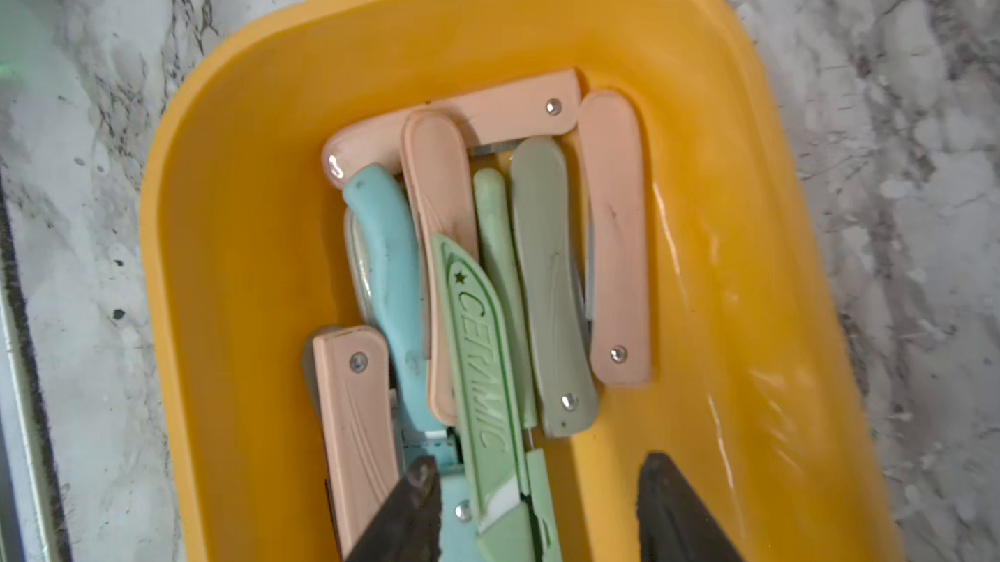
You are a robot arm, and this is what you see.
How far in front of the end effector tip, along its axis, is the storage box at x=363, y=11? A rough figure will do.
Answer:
It's 7 centimetres.
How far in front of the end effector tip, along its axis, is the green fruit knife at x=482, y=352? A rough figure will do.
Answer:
It's 5 centimetres.
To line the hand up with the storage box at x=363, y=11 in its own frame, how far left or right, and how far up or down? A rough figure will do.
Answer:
It's 4 centimetres left and 8 centimetres up.
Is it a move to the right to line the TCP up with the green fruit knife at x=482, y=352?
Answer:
Nope
